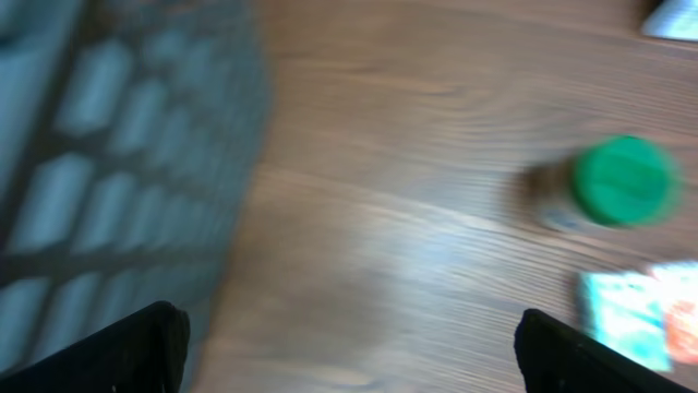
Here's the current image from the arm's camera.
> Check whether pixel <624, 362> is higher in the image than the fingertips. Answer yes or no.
No.
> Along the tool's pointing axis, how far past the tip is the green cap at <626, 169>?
The green cap at <626, 169> is 0.161 m ahead.
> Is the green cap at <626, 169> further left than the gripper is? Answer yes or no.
No
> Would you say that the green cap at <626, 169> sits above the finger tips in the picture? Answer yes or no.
Yes.
